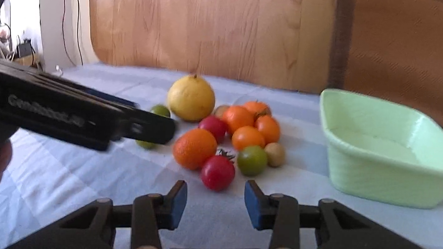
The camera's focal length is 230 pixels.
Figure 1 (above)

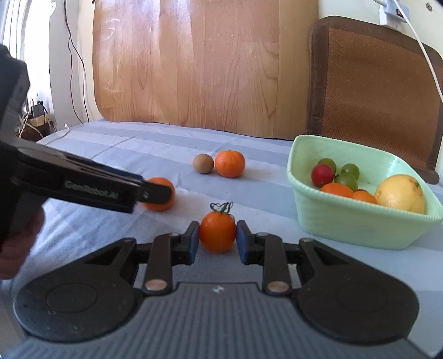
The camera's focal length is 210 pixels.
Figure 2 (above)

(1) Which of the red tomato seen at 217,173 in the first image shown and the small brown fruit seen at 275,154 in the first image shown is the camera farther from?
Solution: That would be the small brown fruit.
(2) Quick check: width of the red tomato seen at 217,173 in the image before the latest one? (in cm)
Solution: roughly 2.7 centimeters
